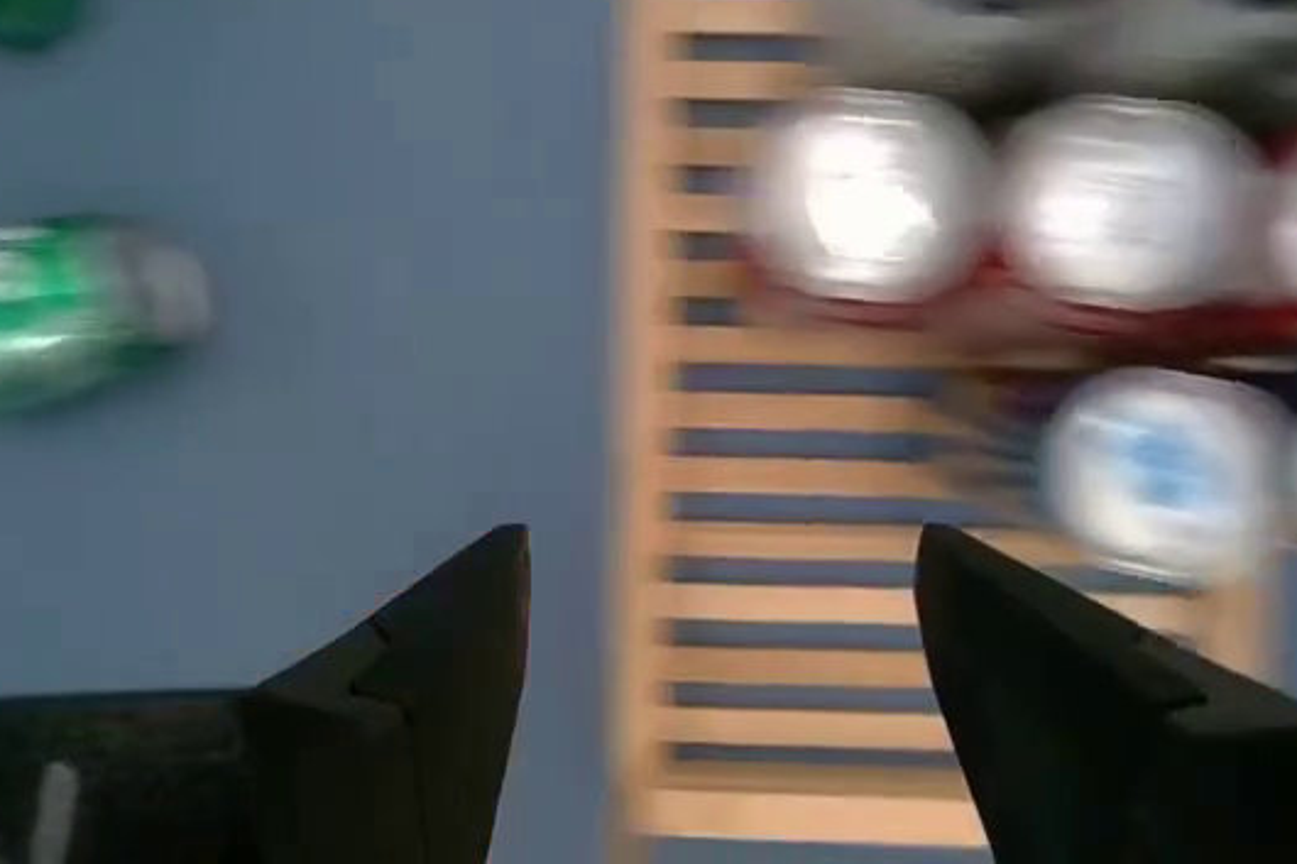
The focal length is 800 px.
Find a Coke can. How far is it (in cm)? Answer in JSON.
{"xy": [869, 192], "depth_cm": 20.4}
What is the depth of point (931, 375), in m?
0.322
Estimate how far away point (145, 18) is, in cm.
33.1
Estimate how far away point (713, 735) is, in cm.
33.3
